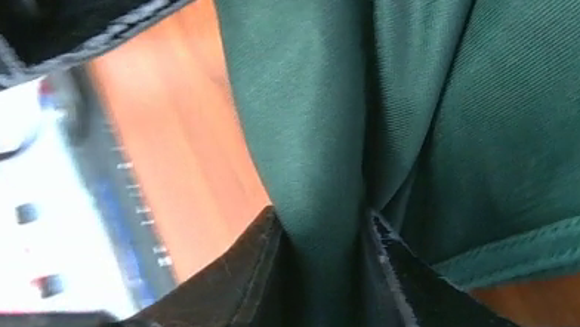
How far across, left or right, is the cloth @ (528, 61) from the jaws?
A. left by 1.5 inches
B. right by 1.5 inches
Answer:
B
